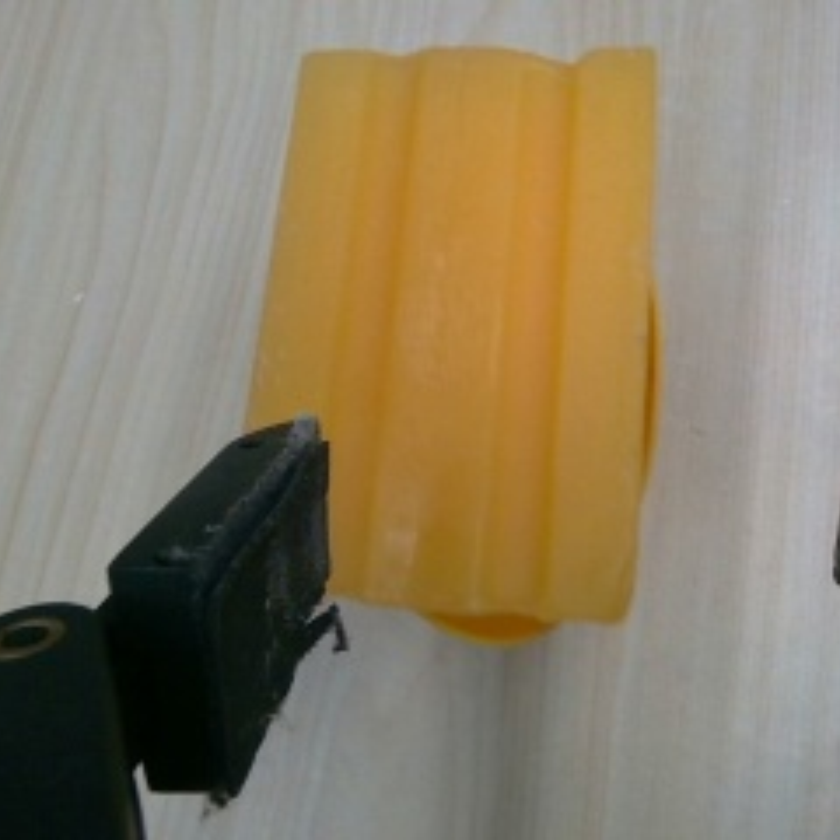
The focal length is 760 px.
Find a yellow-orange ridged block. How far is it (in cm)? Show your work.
Location: (460, 334)
Edges: (260, 344), (652, 344)
Apparent span = 652 - 260 = 392 px
True span: about 7.0 cm
Depth = focal length * true span / apparent span = 760 * 7.0 / 392 = 13.6 cm
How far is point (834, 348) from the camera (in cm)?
21.4
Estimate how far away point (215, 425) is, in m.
0.228
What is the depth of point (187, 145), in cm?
25.0
